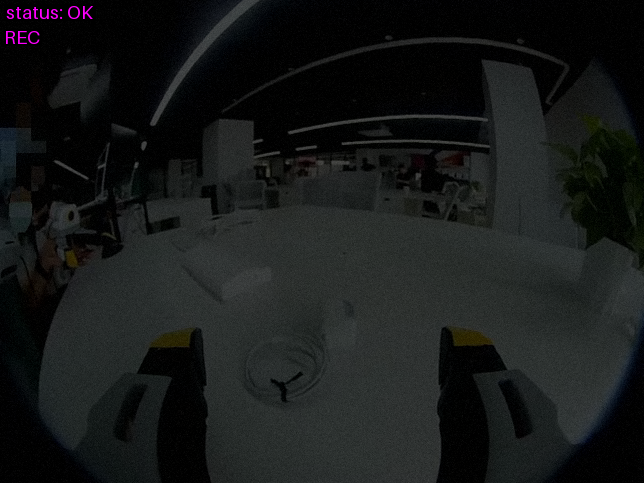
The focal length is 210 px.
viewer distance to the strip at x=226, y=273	29 cm.
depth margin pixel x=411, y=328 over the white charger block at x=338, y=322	3 cm.
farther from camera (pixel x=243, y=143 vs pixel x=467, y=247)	Pixel x=243, y=143.
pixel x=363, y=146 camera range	473 cm.
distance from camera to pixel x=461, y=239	54 cm.
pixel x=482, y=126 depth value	294 cm.
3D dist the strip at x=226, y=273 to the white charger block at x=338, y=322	19 cm.
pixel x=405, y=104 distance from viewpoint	330 cm.
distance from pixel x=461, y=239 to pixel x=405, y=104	400 cm.
